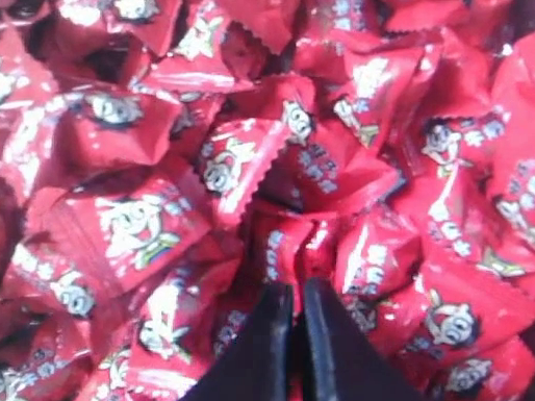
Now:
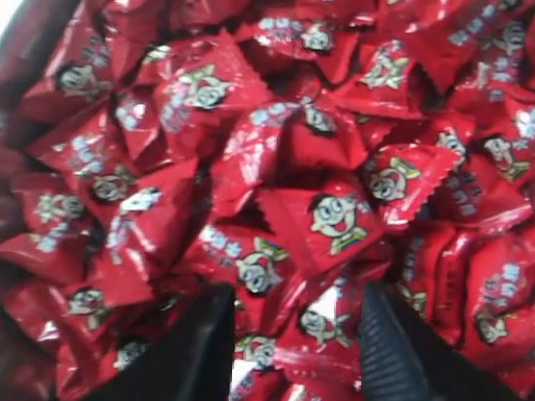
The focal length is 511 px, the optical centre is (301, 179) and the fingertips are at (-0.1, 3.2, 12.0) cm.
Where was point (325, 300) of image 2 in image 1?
[157, 315]
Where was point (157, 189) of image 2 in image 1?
out of view
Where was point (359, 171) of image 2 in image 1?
[194, 159]
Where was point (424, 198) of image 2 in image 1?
[254, 185]
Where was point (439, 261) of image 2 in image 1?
[301, 252]
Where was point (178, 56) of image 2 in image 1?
out of view
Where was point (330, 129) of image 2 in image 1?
[125, 119]
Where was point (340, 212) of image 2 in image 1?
[143, 219]
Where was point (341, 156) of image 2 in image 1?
[140, 151]
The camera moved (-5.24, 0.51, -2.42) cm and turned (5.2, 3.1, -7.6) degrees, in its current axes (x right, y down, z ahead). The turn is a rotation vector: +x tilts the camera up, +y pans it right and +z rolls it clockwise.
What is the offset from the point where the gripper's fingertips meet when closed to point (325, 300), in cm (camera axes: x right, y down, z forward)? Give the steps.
Match in image 1: (157, 315)
Lens distortion: small
Without the rotation = (157, 315) rotated by (-5.2, -3.1, 7.6) degrees = (101, 346)
Disparity in x = 101 - 325 = -224 px
Pixels from centre = 101 - 301 = -200 px
Depth = (focal length * move right - pixels from centre * move ahead) / disparity = (511 * (-5.24) - (-200) * (-2.42)) / (-224) = (-2677.64 - 484) / (-224) = -3161.64 / (-224) = 14.1 cm
Right of the camera = (x - centre x) * depth / focal length = (325 - 301) * 14.1 / 511 = 0.7 cm
Down from the camera = (y - centre y) * depth / focal length = (300 - 179) * 14.1 / 511 = 3.3 cm
From the fingertips = (right, down, depth) - fingertips = (0.7, 3.3, 14.1) - (-0.1, 3.2, 12.0) = (0.8, 0.1, 2.1) cm
Would the fingertips close on that exact spot? no
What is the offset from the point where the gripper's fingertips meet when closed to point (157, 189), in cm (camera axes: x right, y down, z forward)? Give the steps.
Match in image 1: out of view, so can't triangulate
Depth ~ 15.0 cm
Right of the camera = (x - centre x) * depth / focal length = (157 - 301) * 15.0 / 511 = -4.2 cm
Down from the camera = (y - centre y) * depth / focal length = (189 - 179) * 15.0 / 511 = 0.3 cm
From the fingertips = (right, down, depth) - fingertips = (-4.2, 0.3, 15.0) - (-0.1, 3.2, 12.0) = (-4.1, -2.9, 3.0) cm
Would the fingertips close on that exact spot? no
